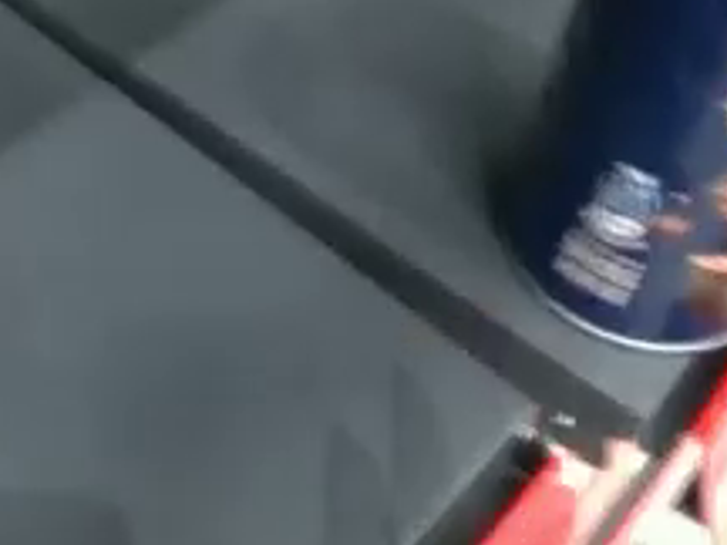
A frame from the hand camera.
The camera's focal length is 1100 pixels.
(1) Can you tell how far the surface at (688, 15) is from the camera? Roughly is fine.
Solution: 0.20 m from the camera.
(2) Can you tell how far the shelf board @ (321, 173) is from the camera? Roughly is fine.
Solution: 0.28 m from the camera.
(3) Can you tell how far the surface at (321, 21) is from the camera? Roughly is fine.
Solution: 0.31 m from the camera.
